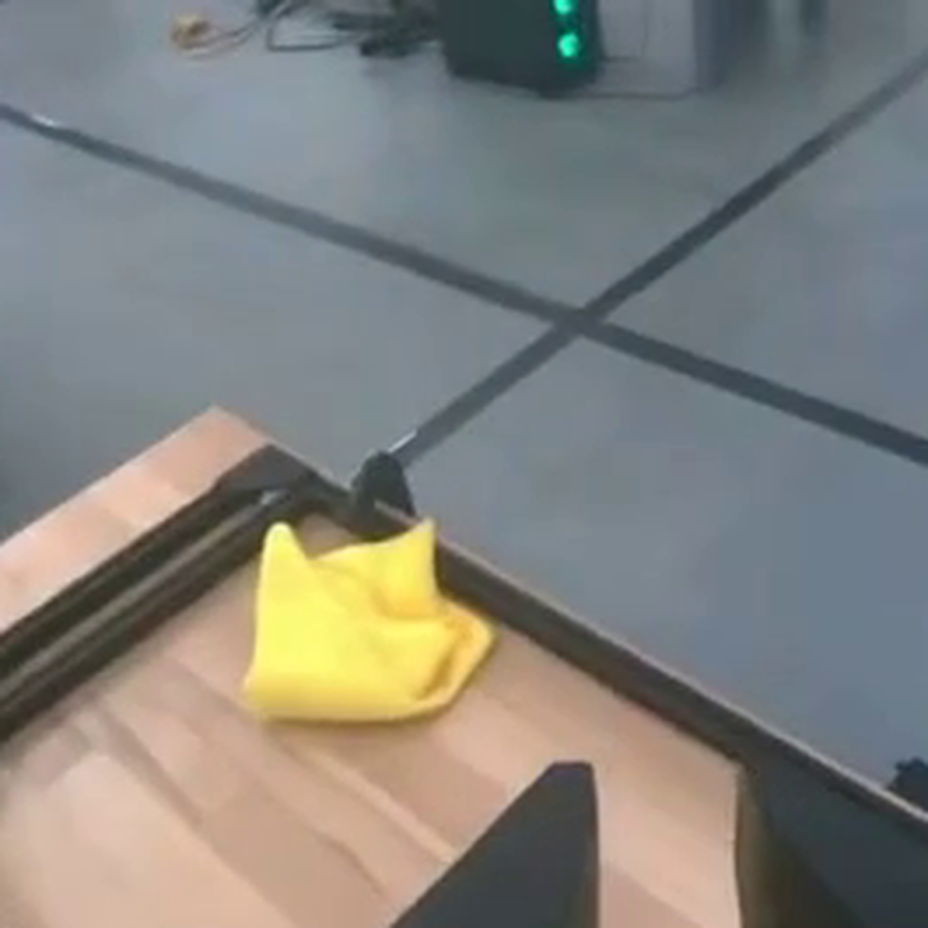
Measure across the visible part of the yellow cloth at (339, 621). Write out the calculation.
Actual span ≈ 15.3 cm
Endpoints: (257, 621), (485, 621)
Span in the image = 485 - 257 = 228 px
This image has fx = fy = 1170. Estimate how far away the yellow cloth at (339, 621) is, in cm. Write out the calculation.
Depth = focal length × actual span / span in the image = 1170 × 15.3 / 228 = 78.5 cm
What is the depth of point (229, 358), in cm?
264.8
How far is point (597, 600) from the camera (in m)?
2.000
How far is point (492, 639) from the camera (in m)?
0.785
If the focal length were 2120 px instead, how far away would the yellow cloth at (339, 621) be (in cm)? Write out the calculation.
Depth = focal length × actual span / span in the image = 2120 × 15.3 / 228 = 142.3 cm
